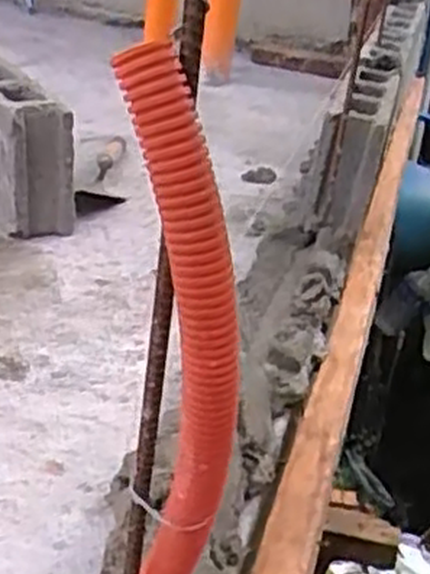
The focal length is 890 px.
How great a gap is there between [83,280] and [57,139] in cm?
22.0

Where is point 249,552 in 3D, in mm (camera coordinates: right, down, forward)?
(33, 248, 839)

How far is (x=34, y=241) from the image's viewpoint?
1.380 m

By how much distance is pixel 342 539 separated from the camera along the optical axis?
148.8 cm

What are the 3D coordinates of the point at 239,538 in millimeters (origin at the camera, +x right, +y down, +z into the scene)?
(23, 233, 835)

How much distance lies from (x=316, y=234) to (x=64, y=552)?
753 mm

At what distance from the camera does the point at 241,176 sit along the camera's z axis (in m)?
1.798

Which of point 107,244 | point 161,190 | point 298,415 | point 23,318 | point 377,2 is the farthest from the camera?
point 377,2

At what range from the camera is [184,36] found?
42.7cm

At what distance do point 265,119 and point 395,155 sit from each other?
45.9 cm

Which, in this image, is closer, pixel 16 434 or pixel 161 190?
pixel 161 190

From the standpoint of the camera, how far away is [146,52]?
409 mm

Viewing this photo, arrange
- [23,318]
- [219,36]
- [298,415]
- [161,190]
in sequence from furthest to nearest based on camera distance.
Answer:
[219,36] → [23,318] → [298,415] → [161,190]

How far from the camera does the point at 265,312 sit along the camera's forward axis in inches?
47.36

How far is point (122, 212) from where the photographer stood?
1526 millimetres

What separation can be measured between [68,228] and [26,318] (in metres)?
0.276

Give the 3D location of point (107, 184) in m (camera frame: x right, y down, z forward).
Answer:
(-0.191, -0.183, 1.597)

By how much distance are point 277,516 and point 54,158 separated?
703 millimetres

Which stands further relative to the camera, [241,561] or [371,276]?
[371,276]

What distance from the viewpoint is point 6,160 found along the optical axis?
1353 mm

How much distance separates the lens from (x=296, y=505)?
34.82 inches

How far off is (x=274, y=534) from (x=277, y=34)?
7.298 ft

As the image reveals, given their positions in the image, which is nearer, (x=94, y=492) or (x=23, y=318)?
(x=94, y=492)
